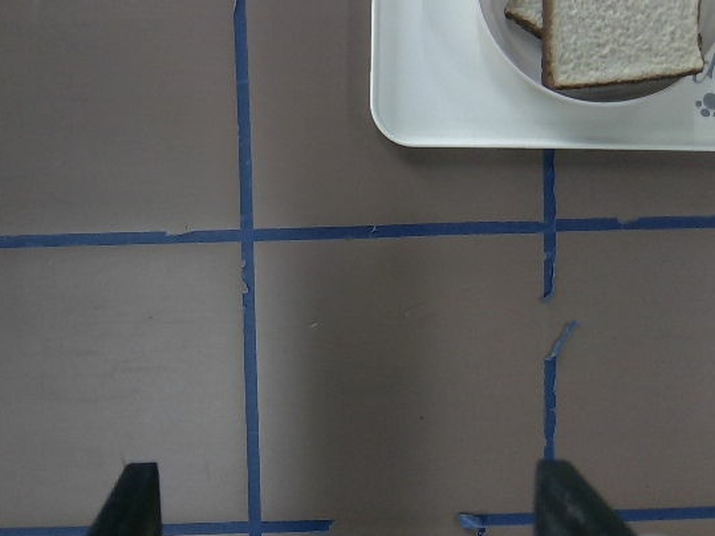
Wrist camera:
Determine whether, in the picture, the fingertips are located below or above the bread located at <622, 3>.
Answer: below
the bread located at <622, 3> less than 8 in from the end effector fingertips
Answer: nope
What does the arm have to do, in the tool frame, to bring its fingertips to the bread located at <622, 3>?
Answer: 8.9 in right, 8.2 in up and 12.4 in forward
